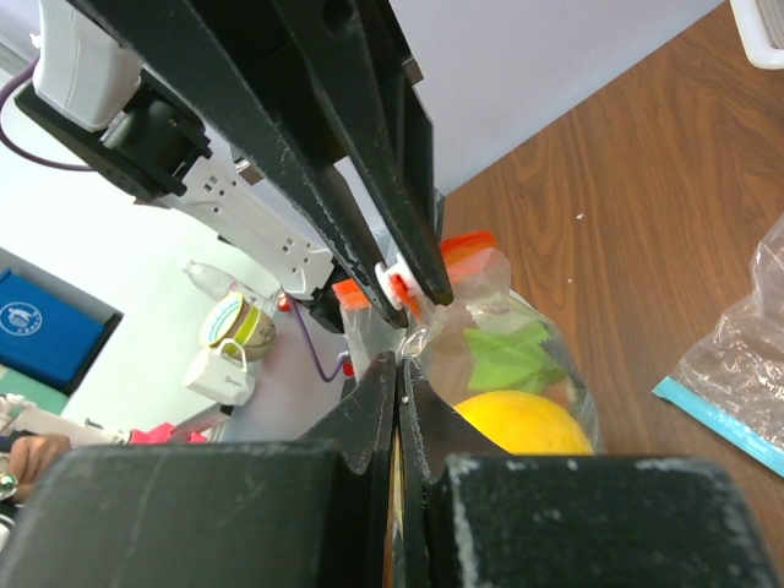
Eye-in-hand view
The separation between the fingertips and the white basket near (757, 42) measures 362 millimetres.
